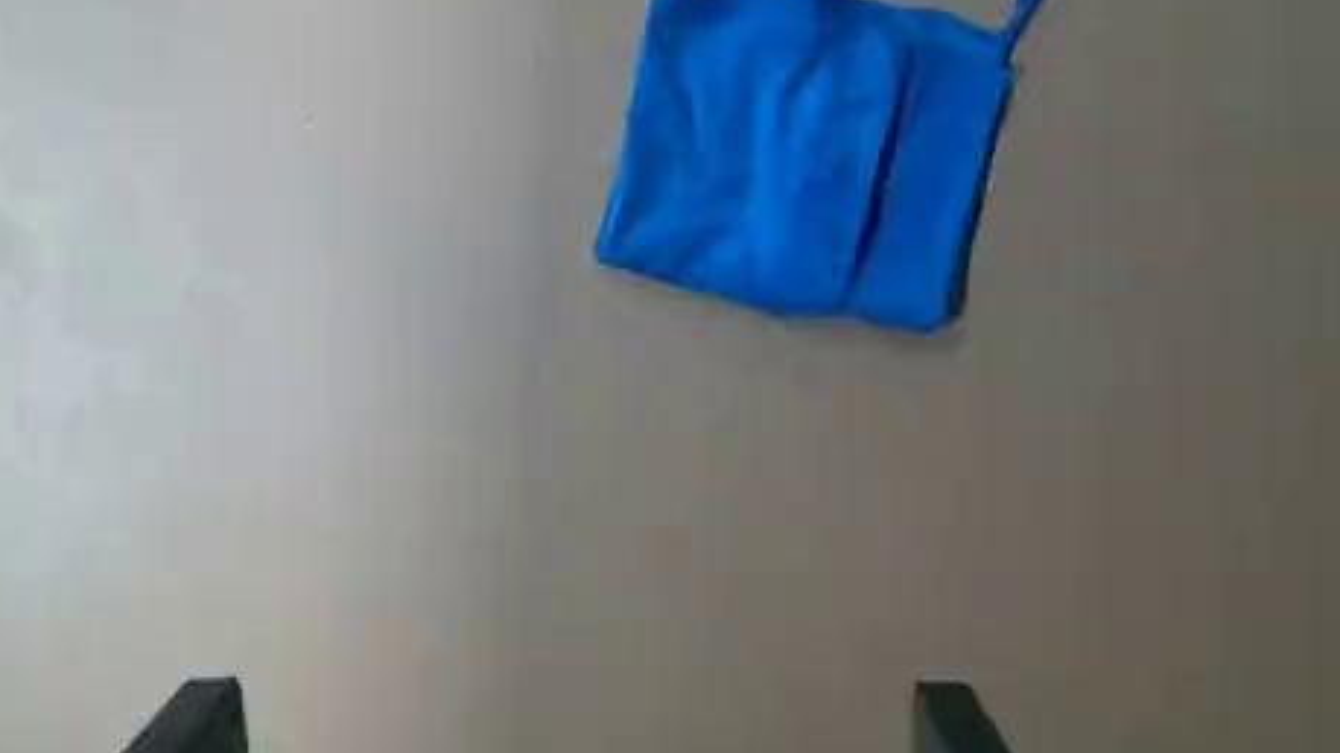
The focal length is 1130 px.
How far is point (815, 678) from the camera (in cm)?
59.1
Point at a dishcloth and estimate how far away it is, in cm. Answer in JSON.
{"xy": [807, 144], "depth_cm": 52.8}
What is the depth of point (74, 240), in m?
0.569
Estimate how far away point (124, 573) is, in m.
0.603
